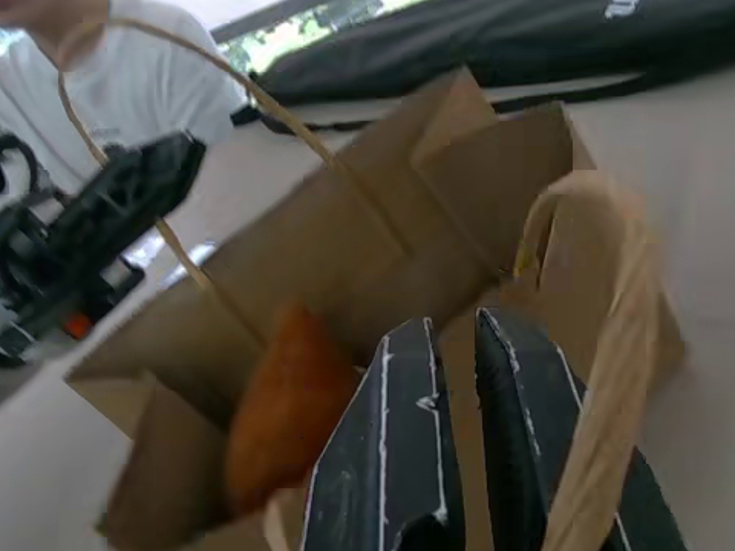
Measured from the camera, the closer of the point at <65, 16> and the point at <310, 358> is the point at <310, 358>.
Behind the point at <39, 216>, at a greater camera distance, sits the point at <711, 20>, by 0.114 meters.
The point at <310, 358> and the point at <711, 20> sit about 0.340 meters from each other.
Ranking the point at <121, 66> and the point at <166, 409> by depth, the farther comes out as the point at <121, 66>.
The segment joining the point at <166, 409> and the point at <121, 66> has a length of 0.743 meters.
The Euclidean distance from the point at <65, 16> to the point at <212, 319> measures 0.741 meters.
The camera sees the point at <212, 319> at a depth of 0.274 meters.
